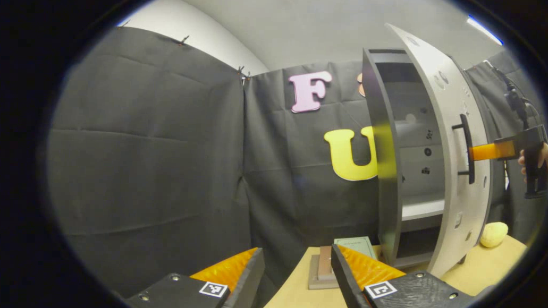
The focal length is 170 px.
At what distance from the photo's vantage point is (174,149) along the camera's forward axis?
0.670 meters

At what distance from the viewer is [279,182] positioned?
99.9 centimetres

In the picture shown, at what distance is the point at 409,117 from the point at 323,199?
2.247 ft

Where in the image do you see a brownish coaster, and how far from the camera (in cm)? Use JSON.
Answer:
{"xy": [322, 275], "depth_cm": 47.5}

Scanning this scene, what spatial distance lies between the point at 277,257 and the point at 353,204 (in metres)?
0.665

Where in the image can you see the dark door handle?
(469, 145)

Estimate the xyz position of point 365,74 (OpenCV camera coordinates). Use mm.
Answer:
(368, -393, 562)

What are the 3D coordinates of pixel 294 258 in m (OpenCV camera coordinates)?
(0.110, 0.795, 0.927)

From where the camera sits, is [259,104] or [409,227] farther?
[259,104]

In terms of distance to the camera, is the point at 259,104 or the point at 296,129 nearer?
the point at 296,129

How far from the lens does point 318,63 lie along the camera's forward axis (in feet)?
3.520

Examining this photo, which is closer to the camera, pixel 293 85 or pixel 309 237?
pixel 309 237

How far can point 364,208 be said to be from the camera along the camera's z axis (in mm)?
764

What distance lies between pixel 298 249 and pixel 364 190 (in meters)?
0.606

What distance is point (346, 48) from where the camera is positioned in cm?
193.1

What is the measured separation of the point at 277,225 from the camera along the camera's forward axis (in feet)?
3.209

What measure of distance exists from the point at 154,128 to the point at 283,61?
262.1 centimetres

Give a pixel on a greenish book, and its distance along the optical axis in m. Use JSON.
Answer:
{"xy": [357, 246], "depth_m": 0.596}

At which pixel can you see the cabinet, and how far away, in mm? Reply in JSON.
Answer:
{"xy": [384, 156], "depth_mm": 529}

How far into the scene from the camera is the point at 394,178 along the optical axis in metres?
0.411

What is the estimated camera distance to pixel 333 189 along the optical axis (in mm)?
858
